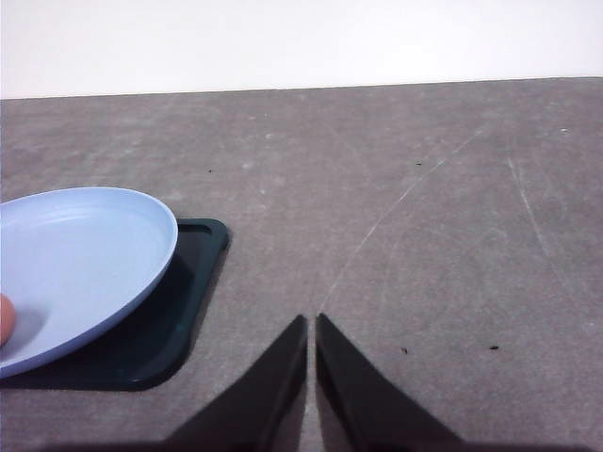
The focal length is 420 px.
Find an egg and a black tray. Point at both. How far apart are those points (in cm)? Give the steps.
Egg: at (7, 310), depth ≈ 25.2 cm
Black tray: at (138, 353), depth ≈ 25.5 cm
Offset across the image ≈ 8.1 cm
Depth offset = 25.5 - 25.2 = 0.3 cm
Distance = sqrt(offset across the image^2 + depth offset^2) = sqrt(8.1^2 + 0.3^2) = 8.1 cm
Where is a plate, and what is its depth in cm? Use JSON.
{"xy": [87, 251], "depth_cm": 33.2}
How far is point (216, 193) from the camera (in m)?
0.419
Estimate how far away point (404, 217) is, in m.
0.373
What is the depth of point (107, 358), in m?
0.253
